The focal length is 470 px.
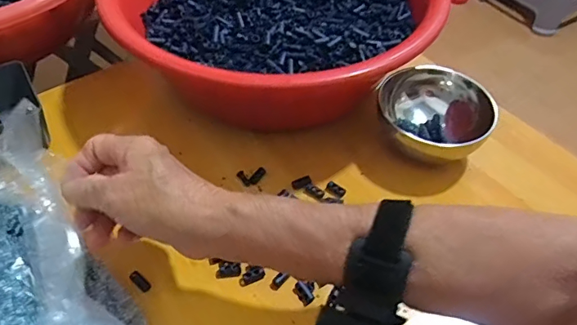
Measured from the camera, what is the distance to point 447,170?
1.546 feet

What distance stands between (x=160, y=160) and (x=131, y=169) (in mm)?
20

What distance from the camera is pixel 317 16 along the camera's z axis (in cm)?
51.1

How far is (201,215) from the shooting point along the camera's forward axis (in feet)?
0.96

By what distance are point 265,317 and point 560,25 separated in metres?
1.56

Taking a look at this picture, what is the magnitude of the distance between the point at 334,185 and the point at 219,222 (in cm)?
17.9

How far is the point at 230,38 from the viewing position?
0.48 m

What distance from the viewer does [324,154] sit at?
476 millimetres

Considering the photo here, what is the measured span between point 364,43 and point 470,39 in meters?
1.30

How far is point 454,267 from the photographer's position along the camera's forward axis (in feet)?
0.86

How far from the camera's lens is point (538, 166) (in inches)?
18.66

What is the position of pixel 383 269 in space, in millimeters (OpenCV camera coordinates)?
(55, 62, 273)

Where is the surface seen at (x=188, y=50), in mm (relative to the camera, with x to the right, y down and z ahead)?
(-97, -109, 459)

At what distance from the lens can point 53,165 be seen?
1.169 feet

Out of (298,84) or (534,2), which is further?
(534,2)

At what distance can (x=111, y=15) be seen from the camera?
431mm

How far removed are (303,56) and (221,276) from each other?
21.5 centimetres

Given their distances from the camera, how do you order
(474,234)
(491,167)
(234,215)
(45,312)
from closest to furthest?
(474,234) → (234,215) → (45,312) → (491,167)

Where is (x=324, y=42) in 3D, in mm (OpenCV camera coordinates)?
(34, -115, 452)

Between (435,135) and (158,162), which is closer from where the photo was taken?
(158,162)

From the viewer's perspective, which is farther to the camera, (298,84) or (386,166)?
(386,166)

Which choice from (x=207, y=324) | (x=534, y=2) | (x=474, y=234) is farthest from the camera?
(x=534, y=2)

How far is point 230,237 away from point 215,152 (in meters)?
0.19
